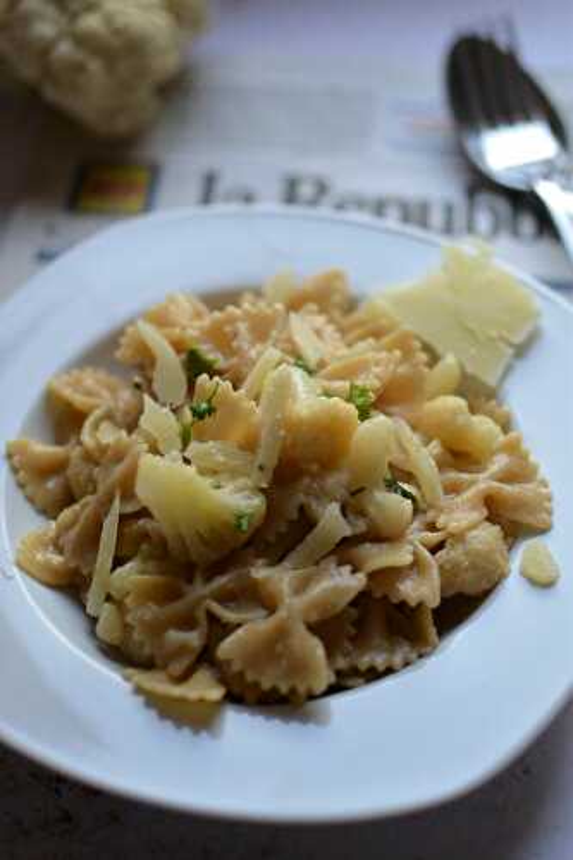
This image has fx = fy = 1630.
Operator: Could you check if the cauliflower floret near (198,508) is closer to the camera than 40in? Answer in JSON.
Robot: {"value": true}
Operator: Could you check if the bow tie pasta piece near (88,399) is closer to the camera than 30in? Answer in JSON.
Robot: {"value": true}
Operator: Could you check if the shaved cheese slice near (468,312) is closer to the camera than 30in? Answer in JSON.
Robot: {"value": true}
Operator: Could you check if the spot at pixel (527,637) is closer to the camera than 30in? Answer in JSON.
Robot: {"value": true}
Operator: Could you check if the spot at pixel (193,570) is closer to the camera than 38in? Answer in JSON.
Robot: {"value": true}
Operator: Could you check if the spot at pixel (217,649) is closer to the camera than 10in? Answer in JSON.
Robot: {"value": false}
